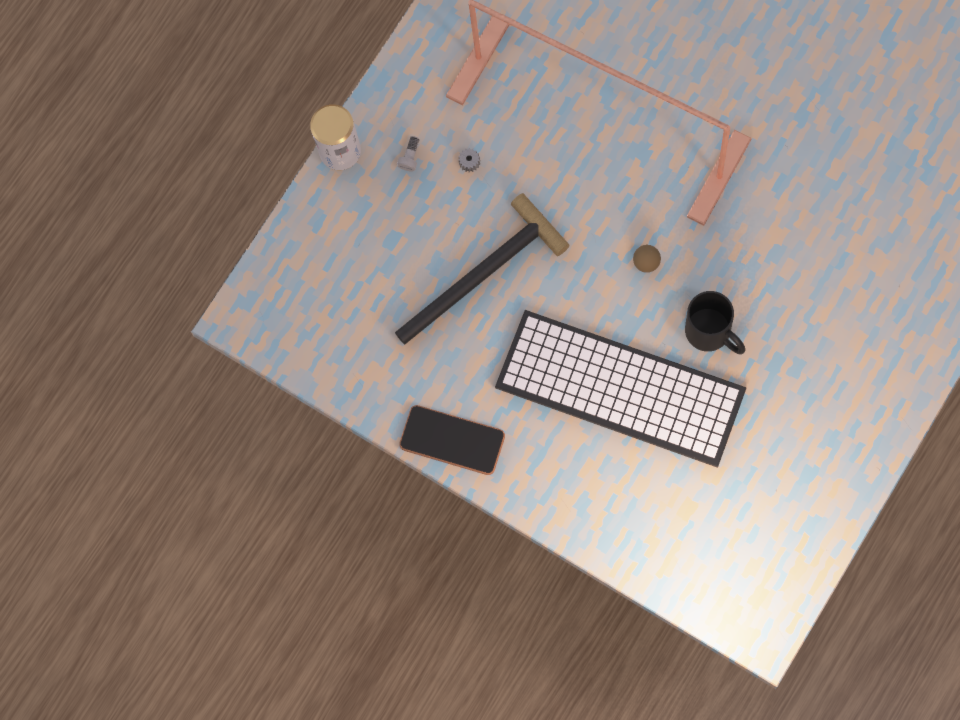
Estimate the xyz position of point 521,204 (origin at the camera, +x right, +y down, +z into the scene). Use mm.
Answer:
(64, -240, 3454)

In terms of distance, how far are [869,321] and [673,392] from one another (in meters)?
0.321

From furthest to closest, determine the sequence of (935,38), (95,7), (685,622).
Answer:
1. (95,7)
2. (935,38)
3. (685,622)

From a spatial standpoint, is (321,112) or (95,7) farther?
(95,7)

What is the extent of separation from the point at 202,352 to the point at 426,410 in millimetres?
1008

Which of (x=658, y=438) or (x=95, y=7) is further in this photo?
(x=95, y=7)

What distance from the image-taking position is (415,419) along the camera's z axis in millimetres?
3393

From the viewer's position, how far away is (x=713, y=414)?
11.033 ft

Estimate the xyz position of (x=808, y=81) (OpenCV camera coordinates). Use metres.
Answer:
(0.516, -0.437, 3.510)

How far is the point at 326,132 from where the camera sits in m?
3.398

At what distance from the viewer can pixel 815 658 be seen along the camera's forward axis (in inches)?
160.81

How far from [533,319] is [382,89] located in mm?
455

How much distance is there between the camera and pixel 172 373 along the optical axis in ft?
14.057

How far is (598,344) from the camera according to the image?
133.85 inches

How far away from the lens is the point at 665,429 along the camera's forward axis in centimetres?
336.1

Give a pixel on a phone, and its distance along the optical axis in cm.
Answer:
(452, 440), 338.2 cm

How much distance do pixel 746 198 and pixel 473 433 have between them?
563 mm

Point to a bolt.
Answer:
[409,155]

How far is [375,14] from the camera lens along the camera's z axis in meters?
4.454
